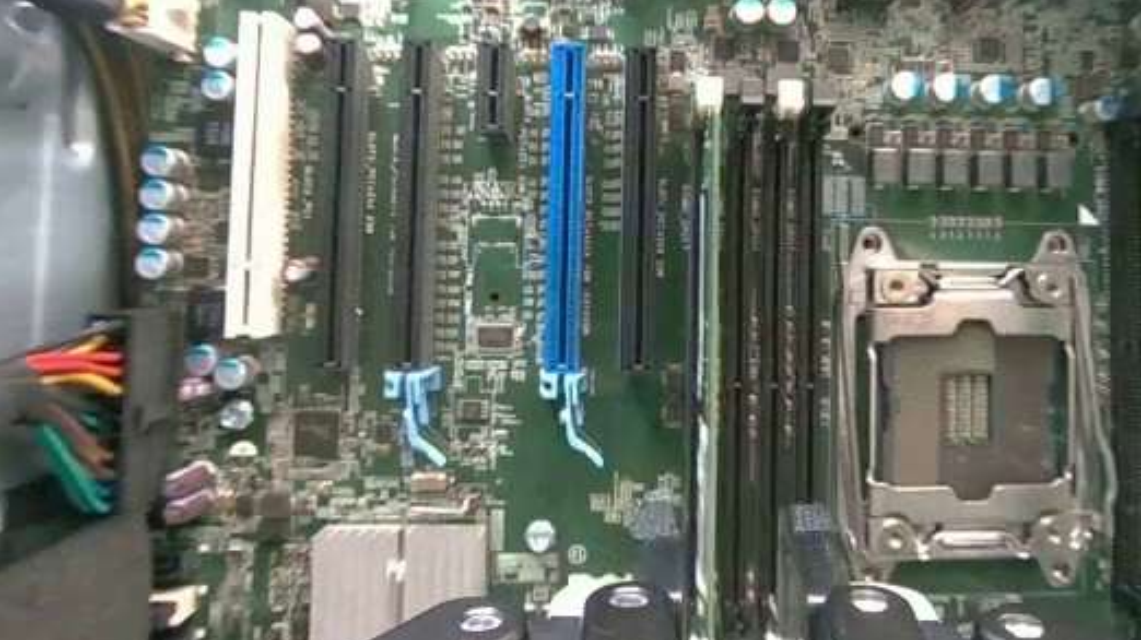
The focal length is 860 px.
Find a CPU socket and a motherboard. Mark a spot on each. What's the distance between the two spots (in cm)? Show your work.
CPU socket: pixel (969, 418), depth: about 24.7 cm
Motherboard: pixel (567, 232), depth: about 23.7 cm
Offset across the image: about 12.6 cm
Depth offset = 24.7 - 23.7 = 1.0 cm
Distance = sqrt(offset across the image^2 + depth offset^2) = sqrt(12.6^2 + 1.0^2) = 12.6 cm
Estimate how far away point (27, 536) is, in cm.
18.0
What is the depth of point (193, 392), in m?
0.220
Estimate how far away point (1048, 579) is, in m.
0.246
